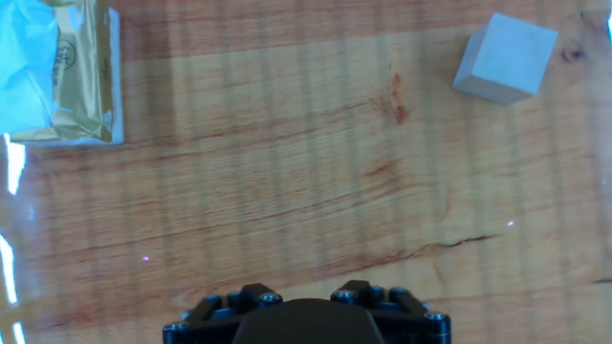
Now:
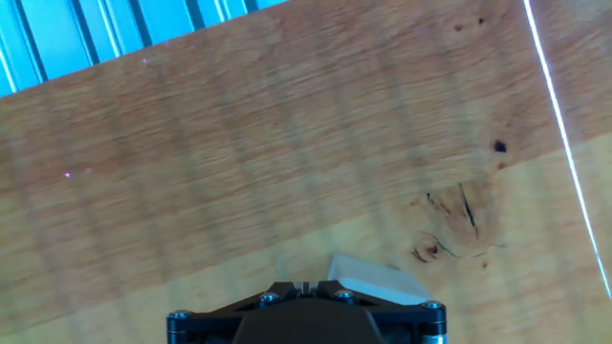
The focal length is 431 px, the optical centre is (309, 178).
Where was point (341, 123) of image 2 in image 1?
out of view
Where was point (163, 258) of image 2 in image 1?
[379, 16]
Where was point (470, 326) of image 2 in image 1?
[593, 115]
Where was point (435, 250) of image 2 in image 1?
[577, 54]
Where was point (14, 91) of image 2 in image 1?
out of view
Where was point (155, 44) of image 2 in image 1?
out of view
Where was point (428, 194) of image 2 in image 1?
[583, 10]
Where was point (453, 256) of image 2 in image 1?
[591, 60]
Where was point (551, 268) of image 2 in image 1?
out of view
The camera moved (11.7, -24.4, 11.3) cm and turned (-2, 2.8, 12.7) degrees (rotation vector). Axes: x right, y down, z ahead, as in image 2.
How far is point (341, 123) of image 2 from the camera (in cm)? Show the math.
In image 1: out of view, so can't triangulate
Depth ≈ 31.0 cm
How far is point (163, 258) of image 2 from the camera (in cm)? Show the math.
In image 1: (379, 16)
Lens distortion: small
With the camera's turn undone = (379, 16) rotated by (2, -2.8, -12.7) degrees = (319, -10)
Shift in y = -10 − 258 = -268 px
Pixels from centre = -10 − 178 = -188 px
Depth = (focal length × move down − pixels from centre × move ahead) / shift = (431 × (-24.4) − (-188) × 11.3) / (-268) = (-10516.4 − (-2124.4)) / (-268) = -8392 / (-268) = 31.3 cm
